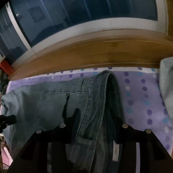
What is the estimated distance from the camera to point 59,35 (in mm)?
283

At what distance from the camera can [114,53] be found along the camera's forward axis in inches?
7.45

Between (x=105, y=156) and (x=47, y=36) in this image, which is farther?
(x=47, y=36)

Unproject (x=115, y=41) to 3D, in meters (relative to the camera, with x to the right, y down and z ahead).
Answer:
(0.069, -0.110, 0.168)

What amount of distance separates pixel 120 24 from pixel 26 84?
500mm

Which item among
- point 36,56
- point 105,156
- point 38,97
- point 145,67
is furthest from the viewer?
point 36,56

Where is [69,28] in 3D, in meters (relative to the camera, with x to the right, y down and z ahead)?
(-0.071, -0.224, 0.254)

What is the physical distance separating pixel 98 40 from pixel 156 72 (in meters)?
0.187

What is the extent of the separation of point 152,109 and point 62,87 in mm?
237

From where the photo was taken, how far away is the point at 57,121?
167 millimetres

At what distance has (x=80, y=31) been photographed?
0.839 feet

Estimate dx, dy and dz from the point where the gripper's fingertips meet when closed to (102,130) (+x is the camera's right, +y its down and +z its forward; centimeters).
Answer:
(1.6, 3.3, -0.8)

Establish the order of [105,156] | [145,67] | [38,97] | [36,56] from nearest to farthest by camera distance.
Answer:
[105,156], [145,67], [38,97], [36,56]

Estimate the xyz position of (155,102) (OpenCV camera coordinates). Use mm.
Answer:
(146, 32, 126)

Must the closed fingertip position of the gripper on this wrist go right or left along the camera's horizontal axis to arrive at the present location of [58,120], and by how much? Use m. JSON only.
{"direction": "left", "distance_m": 0.074}

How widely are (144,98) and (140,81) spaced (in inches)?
1.83

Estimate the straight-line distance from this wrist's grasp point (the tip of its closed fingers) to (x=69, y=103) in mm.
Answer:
81

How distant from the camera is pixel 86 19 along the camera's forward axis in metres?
0.214

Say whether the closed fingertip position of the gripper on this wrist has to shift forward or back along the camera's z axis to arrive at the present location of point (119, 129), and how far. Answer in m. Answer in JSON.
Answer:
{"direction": "back", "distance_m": 0.058}

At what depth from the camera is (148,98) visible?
5.38 inches

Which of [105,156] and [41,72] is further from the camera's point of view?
[41,72]

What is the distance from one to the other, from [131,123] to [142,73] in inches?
5.24

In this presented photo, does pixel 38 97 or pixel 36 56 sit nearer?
pixel 38 97

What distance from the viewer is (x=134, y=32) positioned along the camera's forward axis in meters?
0.191

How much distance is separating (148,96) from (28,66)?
489 mm

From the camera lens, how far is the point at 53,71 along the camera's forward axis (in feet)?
1.003

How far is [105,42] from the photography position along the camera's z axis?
17.9 centimetres
